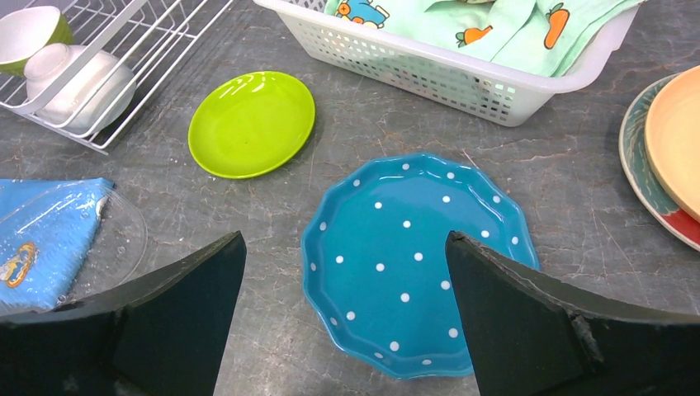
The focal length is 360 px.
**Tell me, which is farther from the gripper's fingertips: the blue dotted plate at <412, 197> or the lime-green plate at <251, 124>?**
the lime-green plate

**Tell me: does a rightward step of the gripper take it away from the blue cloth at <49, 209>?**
yes

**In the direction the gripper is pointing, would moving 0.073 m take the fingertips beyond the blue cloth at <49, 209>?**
no

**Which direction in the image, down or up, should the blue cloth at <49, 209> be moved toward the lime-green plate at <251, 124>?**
up

